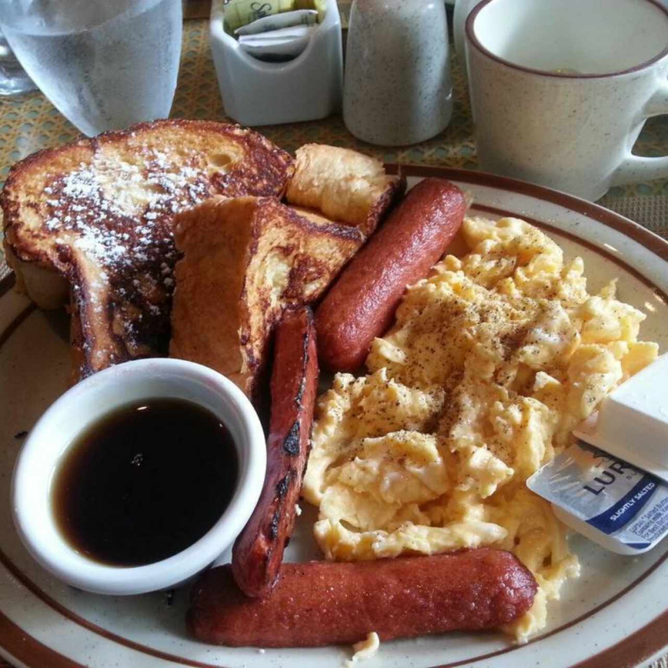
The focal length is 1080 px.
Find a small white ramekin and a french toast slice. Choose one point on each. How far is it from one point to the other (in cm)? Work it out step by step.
Small white ramekin: pixel (83, 418), depth ≈ 35.2 cm
French toast slice: pixel (248, 279), depth ≈ 37.7 cm
Offset across the image ≈ 6.9 cm
Depth offset = 37.7 − 35.2 = 2.5 cm
Straight-line distance = √(offset across the image² + depth offset²) = √(6.9² + 2.5²) = 7.3 cm
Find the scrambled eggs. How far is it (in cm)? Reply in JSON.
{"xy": [469, 408], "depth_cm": 36.0}
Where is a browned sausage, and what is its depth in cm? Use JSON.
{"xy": [362, 601], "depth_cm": 31.8}
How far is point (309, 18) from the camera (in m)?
0.491
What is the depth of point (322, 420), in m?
0.369
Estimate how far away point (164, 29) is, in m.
0.482
